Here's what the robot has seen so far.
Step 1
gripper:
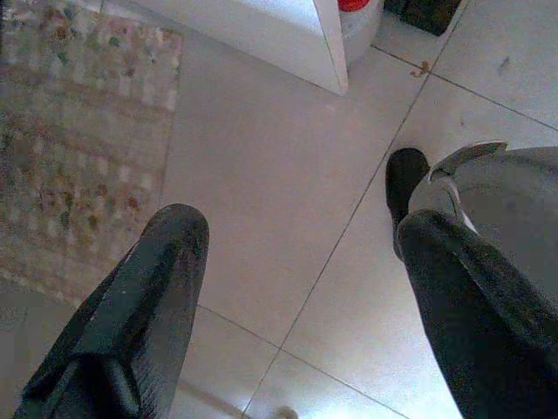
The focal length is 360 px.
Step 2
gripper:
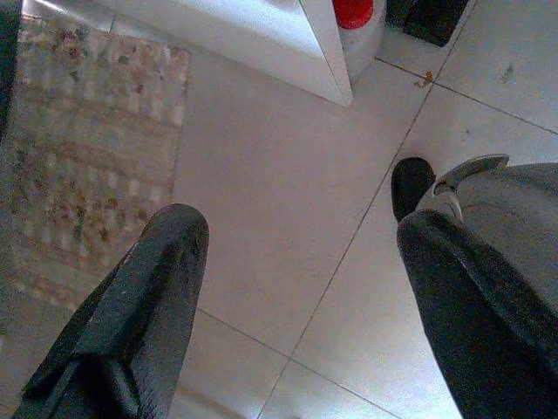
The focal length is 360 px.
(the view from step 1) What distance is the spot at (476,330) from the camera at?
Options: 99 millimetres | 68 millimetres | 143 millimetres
68 millimetres
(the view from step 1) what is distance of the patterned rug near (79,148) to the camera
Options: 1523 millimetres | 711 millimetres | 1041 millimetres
711 millimetres
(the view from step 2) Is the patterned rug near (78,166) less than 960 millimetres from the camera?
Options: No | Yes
Yes
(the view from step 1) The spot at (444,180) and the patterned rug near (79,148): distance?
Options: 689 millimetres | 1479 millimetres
689 millimetres
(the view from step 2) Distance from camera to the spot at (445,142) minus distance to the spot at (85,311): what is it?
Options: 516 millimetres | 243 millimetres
516 millimetres
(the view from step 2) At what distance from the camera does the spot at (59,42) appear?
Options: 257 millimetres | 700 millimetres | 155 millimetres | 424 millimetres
700 millimetres
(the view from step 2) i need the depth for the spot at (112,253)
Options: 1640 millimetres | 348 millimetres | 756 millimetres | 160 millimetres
756 millimetres
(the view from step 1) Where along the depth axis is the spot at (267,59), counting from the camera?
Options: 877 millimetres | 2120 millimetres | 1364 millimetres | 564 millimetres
564 millimetres
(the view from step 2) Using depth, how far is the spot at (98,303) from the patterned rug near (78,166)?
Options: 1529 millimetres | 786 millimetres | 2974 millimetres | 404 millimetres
786 millimetres
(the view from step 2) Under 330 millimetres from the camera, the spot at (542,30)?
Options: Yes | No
No
